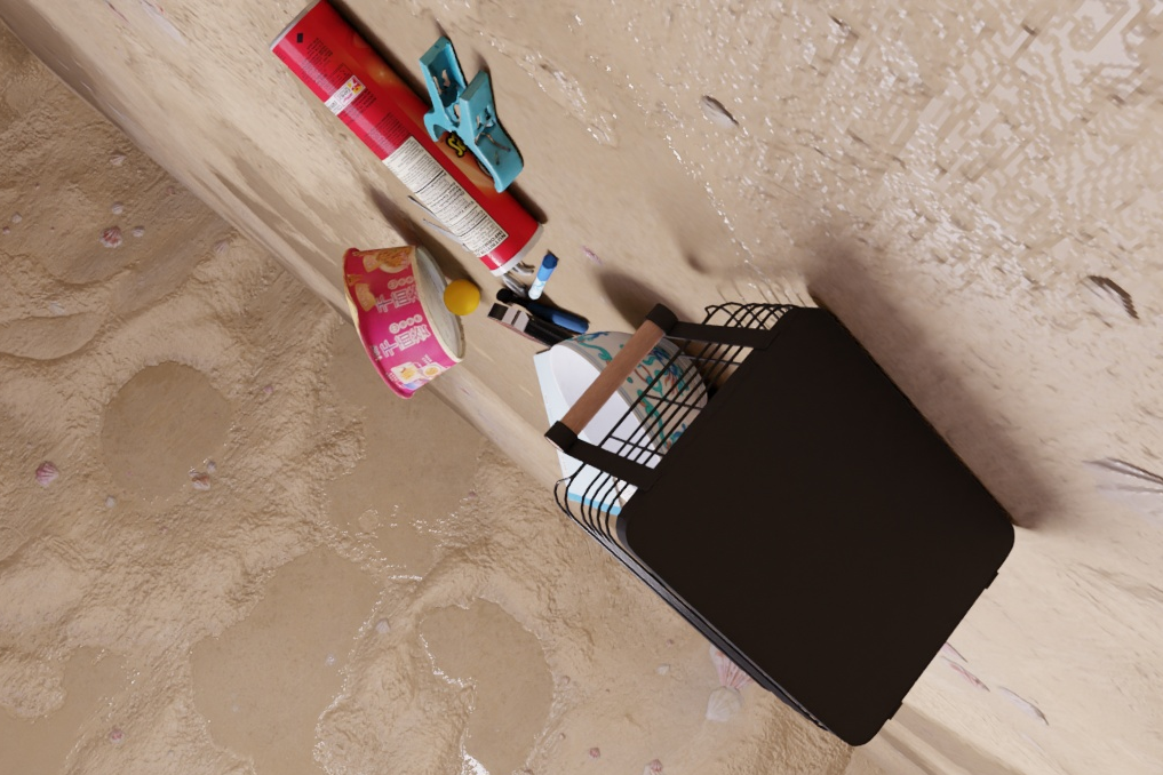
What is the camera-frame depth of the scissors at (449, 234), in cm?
96.4
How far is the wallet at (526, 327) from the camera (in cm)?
102.7
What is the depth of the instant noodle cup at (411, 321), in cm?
116.8
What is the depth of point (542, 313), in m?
0.992
